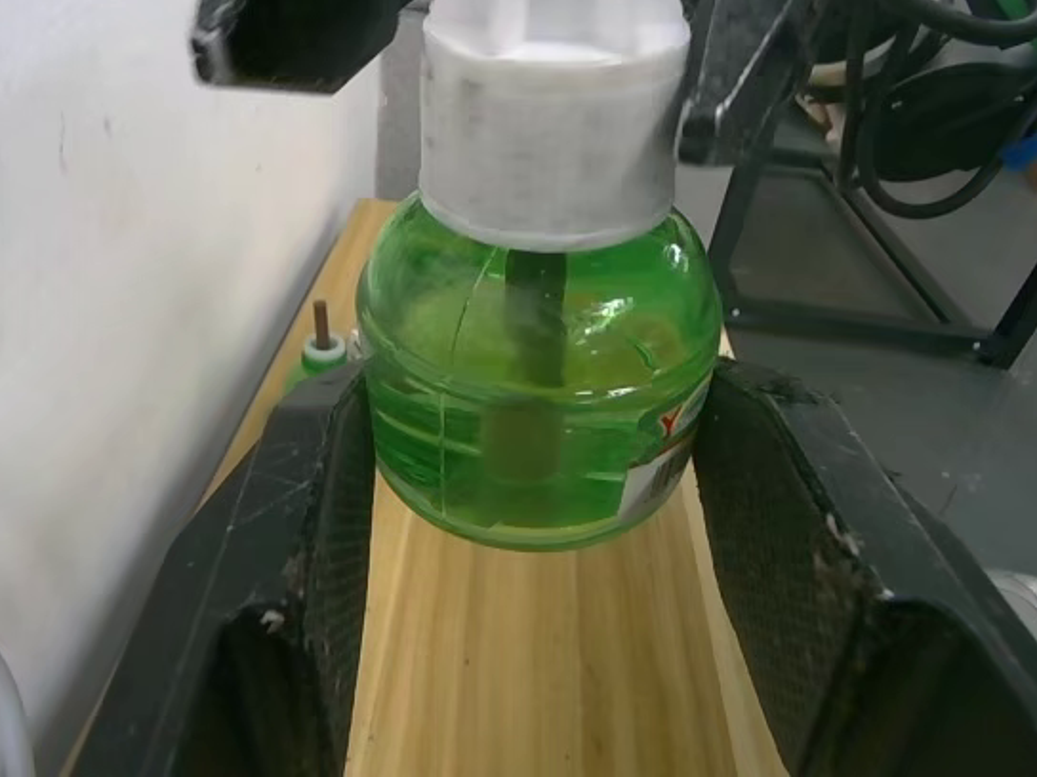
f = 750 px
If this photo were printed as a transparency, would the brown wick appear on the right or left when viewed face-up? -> Left.
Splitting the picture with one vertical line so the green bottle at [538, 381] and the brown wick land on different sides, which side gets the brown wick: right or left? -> Left.
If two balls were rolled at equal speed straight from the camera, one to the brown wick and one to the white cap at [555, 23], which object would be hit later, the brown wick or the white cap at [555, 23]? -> The brown wick.
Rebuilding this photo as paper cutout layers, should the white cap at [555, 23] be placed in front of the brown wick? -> Yes.
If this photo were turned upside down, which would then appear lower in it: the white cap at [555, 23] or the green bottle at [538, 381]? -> The white cap.
